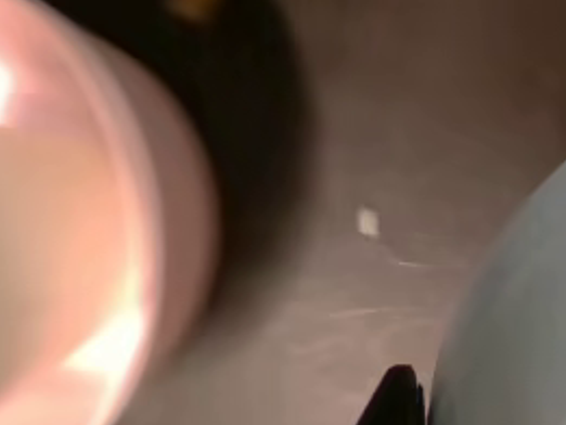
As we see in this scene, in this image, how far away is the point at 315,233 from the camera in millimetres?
183

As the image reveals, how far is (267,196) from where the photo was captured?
18.7 centimetres

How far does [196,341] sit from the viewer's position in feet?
0.659

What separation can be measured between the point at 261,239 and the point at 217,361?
0.036 meters

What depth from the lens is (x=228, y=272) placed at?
194 millimetres

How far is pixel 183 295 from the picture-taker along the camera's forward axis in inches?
6.85

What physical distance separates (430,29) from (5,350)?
111mm

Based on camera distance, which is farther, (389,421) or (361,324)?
(361,324)

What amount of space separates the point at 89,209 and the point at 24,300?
2.3 centimetres

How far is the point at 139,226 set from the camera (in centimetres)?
14.7

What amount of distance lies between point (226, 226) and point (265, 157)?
0.022 m

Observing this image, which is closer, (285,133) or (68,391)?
(68,391)

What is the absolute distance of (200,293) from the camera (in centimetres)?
18.9

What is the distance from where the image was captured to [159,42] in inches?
7.67

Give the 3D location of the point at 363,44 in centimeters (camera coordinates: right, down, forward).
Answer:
(2.0, -4.2, 17.3)

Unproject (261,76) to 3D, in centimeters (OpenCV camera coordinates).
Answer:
(-0.5, -3.5, 18.4)

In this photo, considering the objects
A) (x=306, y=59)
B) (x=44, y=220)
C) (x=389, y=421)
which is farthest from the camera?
(x=306, y=59)

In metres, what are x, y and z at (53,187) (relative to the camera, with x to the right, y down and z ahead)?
(-0.043, -0.005, 0.149)

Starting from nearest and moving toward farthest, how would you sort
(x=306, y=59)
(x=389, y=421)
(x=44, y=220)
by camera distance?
(x=389, y=421), (x=44, y=220), (x=306, y=59)

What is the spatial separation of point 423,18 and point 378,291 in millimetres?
69

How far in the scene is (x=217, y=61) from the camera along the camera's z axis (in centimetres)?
18.9

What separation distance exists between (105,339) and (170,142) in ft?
0.156

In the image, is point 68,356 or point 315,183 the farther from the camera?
point 315,183
